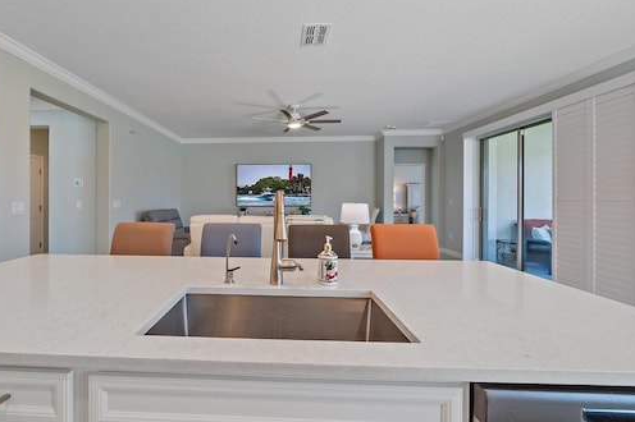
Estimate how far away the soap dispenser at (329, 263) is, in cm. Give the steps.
Edge pixels: (326, 235), (329, 285)
Actual size ≈ 19.1 cm
Size in pixels = √((329 − 326)² + (285 − 235)²) = 50 px
Focal length ≈ 330 px
Depth = focal length × actual size ÷ size in pixels = 330 × 19.1 ÷ 50 = 126.1 cm
